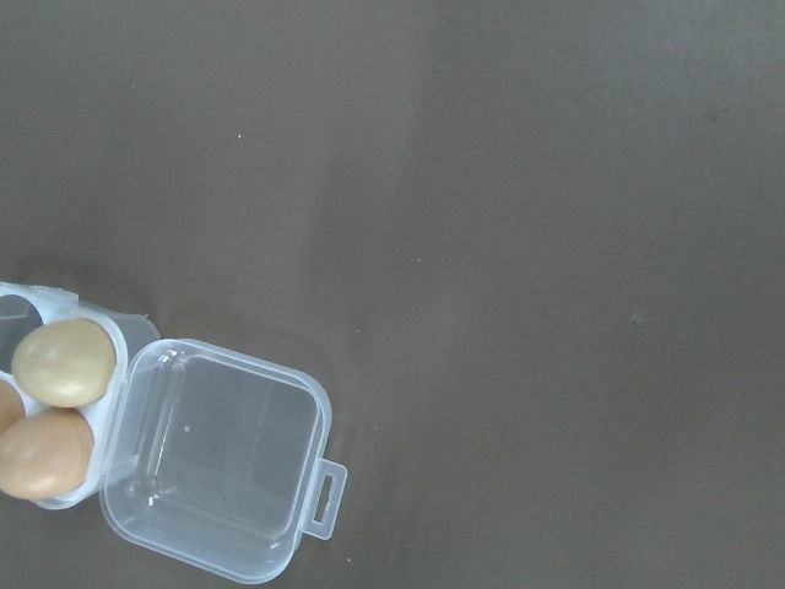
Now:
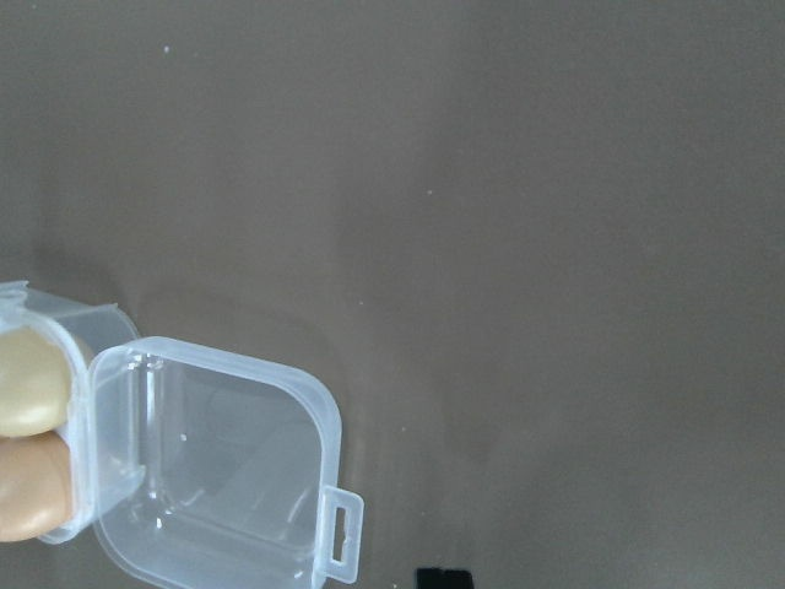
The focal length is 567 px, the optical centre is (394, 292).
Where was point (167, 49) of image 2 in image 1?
[240, 135]
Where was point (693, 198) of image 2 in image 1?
[583, 281]
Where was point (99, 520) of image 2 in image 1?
[104, 490]
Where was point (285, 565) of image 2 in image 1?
[259, 541]
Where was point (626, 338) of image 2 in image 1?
[538, 367]
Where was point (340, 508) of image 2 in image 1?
[328, 476]
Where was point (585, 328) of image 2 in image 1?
[513, 358]
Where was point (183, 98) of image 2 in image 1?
[246, 170]
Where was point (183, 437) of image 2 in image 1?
[186, 429]
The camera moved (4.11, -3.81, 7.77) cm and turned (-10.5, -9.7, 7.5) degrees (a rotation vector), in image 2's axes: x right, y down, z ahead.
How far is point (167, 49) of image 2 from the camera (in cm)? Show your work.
Same point in image 1: (240, 135)
Lens distortion: small
Corrected for the turn = (240, 135) rotated by (10.5, 9.7, -7.5) degrees = (306, 40)
Disparity in x = 306 - 167 = 139 px
Pixels from centre = 306 - 394 = -88 px
Depth = (focal length × move right - pixels from centre × move ahead) / disparity = (567 × 4.11 - (-88) × 7.77) / 139 = (2330.37 - (-683.76)) / 139 = 3014.13 / 139 = 21.7 cm
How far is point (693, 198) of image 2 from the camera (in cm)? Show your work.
Same point in image 1: (583, 281)
Lens distortion: small
Corrected for the turn = (583, 281) rotated by (10.5, 9.7, -7.5) degrees = (693, 136)
Disparity in y = 136 - 198 = -62 px
Pixels from centre = 136 - 292 = -156 px
Depth = (focal length × move down - pixels from centre × move ahead) / disparity = (567 × (-3.81) - (-156) × 7.77) / (-62) = (-2160.27 - (-1212.12)) / (-62) = -948.15 / (-62) = 15.3 cm
